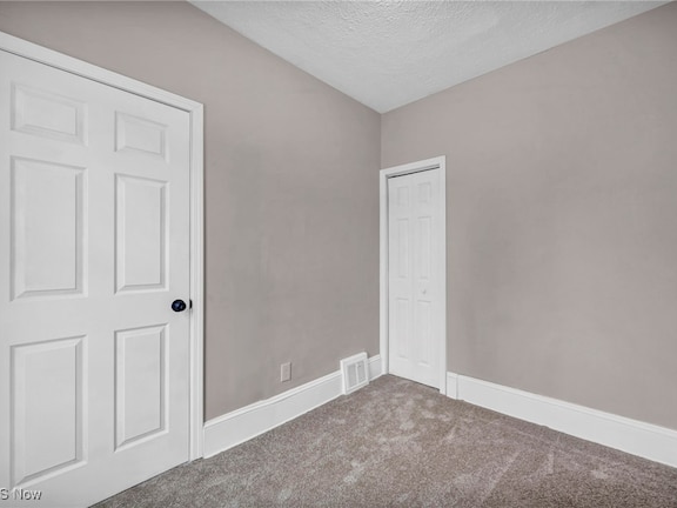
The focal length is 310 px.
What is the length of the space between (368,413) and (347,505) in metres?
0.89

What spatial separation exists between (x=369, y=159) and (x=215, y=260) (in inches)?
71.7

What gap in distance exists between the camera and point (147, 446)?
1.71 metres

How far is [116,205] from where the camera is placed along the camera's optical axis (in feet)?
5.33

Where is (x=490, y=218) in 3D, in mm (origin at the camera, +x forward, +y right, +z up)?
(2441, 1214, 285)

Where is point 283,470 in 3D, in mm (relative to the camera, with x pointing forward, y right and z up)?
(1761, -299, -1206)

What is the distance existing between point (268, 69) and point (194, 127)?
775mm

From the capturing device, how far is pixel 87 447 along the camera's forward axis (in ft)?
5.03

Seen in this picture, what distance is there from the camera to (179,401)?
1.83 m

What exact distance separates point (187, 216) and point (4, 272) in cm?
77

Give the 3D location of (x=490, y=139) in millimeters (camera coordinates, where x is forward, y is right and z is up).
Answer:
(2450, 1219, 914)

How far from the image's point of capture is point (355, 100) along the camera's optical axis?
116 inches

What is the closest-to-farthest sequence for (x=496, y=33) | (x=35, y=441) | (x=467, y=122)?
(x=35, y=441), (x=496, y=33), (x=467, y=122)

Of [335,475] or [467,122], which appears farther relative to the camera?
[467,122]

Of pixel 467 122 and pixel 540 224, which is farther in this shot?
pixel 467 122

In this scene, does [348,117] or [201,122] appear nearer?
[201,122]

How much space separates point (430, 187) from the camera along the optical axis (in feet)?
9.41

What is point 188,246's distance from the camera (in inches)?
73.5

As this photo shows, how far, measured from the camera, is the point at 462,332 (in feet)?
8.47

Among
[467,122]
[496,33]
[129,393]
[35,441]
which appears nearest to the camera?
[35,441]

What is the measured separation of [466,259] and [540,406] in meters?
1.17

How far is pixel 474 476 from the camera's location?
167 centimetres

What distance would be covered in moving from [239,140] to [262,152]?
178 millimetres
